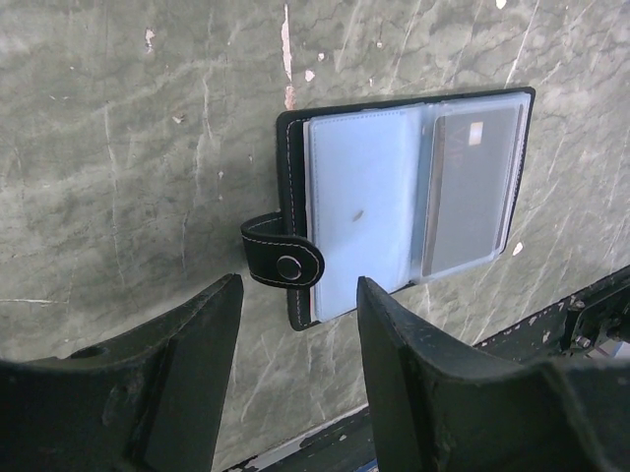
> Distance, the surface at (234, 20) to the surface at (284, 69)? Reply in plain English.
The distance from the surface at (234, 20) to the surface at (284, 69) is 2.4 cm.
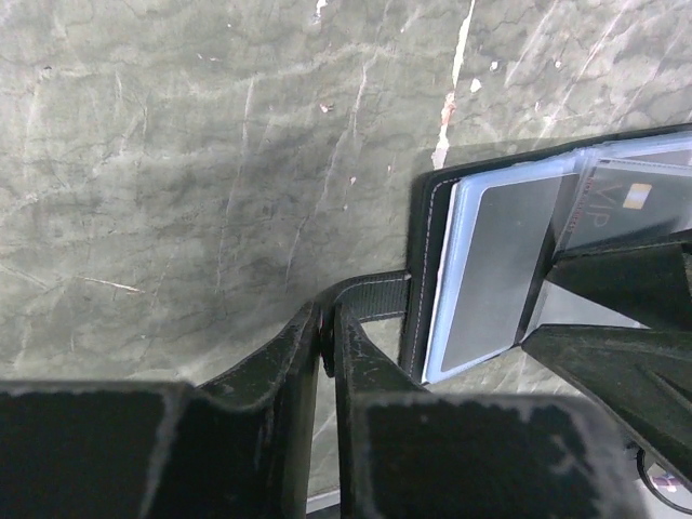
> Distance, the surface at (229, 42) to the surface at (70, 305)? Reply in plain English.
The distance from the surface at (229, 42) to the surface at (70, 305) is 8.6 cm.
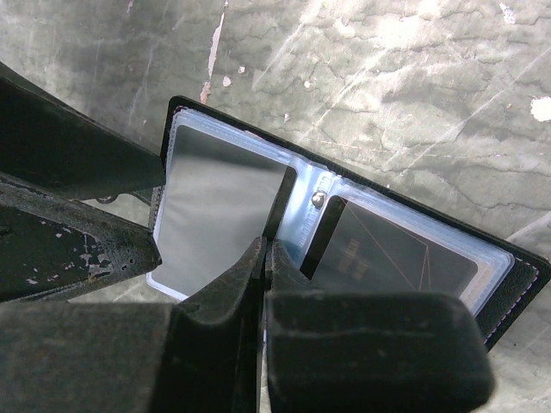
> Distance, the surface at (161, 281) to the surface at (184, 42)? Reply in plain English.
The distance from the surface at (161, 281) to the surface at (184, 42) is 11.6 cm.
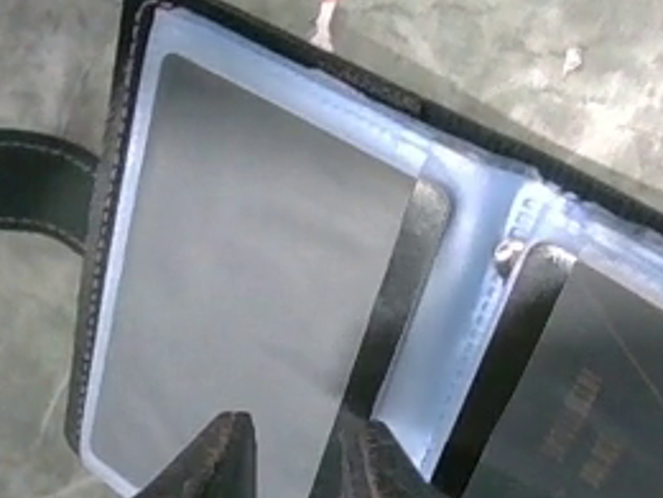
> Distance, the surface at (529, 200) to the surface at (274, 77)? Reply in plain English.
The distance from the surface at (529, 200) to the surface at (274, 77) is 4.4 cm.
